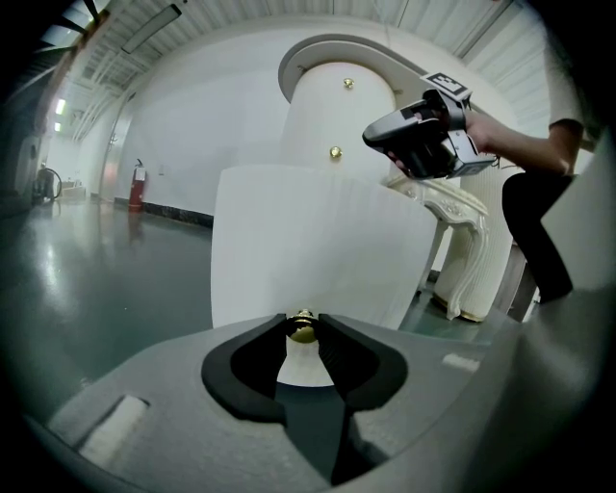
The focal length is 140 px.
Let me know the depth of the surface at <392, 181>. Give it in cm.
Looks like 40.9 cm.
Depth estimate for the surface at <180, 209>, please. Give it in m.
0.965 m.
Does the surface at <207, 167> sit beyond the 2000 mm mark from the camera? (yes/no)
No.
